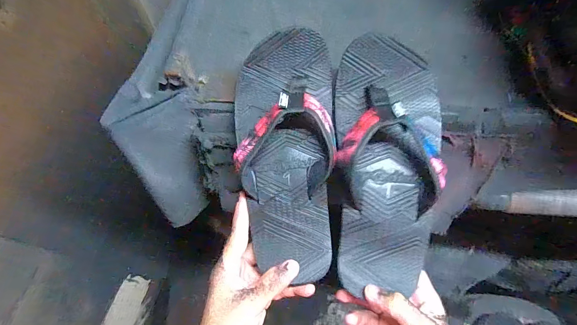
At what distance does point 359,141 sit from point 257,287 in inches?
6.69

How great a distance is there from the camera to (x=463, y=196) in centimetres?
44.7

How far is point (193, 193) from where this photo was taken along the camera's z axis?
1.667 ft

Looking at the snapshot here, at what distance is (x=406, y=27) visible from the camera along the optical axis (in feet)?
1.45

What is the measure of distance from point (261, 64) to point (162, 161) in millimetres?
212

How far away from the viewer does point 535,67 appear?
12.99 inches

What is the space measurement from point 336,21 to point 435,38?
13.7 cm

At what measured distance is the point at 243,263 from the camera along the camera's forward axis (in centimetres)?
35.1

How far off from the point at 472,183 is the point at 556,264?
0.69m

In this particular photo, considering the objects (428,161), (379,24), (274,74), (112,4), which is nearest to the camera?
(428,161)

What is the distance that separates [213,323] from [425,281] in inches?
8.67

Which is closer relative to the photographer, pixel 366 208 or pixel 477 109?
pixel 366 208

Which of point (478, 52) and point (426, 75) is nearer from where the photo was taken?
point (426, 75)

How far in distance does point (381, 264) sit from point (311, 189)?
0.344ft

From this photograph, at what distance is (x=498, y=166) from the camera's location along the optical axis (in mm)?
404

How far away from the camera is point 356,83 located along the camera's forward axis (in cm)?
34.8

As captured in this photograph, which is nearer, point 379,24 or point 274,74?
point 274,74

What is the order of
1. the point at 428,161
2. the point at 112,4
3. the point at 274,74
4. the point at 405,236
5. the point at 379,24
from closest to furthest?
the point at 428,161 < the point at 405,236 < the point at 274,74 < the point at 379,24 < the point at 112,4

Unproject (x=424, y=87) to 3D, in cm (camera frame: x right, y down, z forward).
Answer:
(14.4, -8.0, 34.1)

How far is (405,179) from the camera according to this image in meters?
0.33

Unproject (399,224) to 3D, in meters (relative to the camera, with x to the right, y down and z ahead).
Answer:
(0.113, 0.063, 0.327)

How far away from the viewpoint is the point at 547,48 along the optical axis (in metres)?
0.32

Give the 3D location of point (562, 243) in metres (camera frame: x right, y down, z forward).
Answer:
(0.735, 0.217, 0.864)
